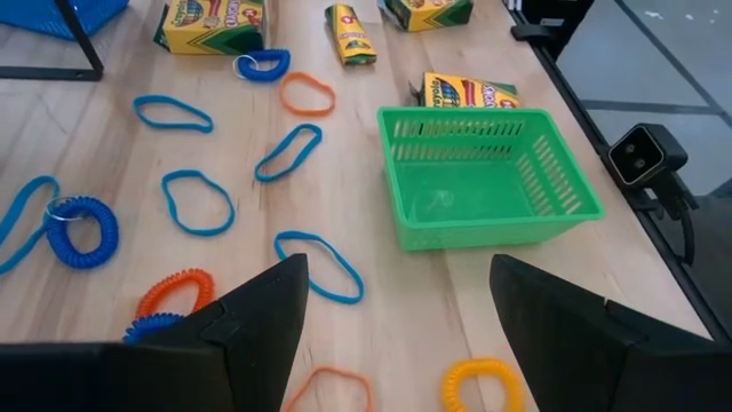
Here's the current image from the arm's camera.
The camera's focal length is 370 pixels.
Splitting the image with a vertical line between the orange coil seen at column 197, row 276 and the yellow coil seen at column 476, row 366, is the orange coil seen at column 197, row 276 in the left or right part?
Left.
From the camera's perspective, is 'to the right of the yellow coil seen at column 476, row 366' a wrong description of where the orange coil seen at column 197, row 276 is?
Yes.
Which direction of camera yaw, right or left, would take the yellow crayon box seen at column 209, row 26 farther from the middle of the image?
Right.
